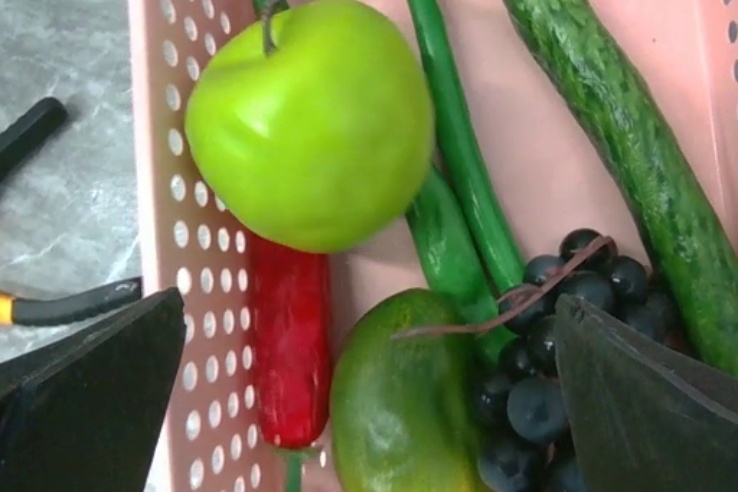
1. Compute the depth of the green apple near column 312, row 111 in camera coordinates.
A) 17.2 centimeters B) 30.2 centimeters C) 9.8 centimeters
A)
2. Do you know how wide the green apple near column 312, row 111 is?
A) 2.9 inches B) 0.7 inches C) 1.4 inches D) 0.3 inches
A)
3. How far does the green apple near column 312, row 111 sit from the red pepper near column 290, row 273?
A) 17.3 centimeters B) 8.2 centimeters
B)
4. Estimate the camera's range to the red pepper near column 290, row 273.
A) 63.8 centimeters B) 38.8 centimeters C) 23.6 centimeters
C)
